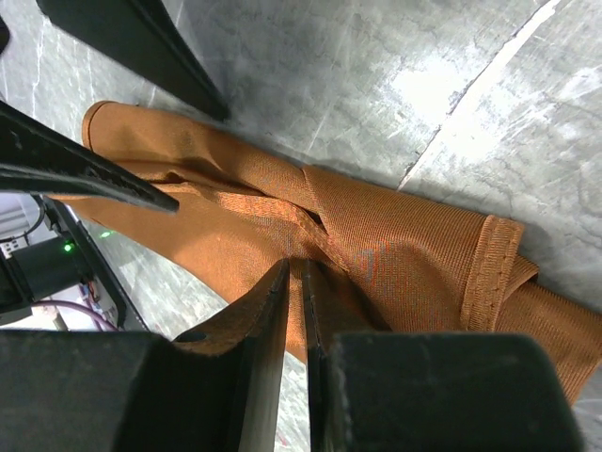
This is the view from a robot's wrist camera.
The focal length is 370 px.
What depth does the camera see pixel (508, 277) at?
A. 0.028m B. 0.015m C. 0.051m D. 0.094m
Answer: D
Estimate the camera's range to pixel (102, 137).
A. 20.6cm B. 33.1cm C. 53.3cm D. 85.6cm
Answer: A
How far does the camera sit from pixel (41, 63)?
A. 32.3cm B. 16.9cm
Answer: A
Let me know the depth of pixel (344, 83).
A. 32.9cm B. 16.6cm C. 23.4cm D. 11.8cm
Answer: D
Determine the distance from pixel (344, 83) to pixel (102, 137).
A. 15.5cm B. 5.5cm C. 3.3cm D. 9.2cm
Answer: A
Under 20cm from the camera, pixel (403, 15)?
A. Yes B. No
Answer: A
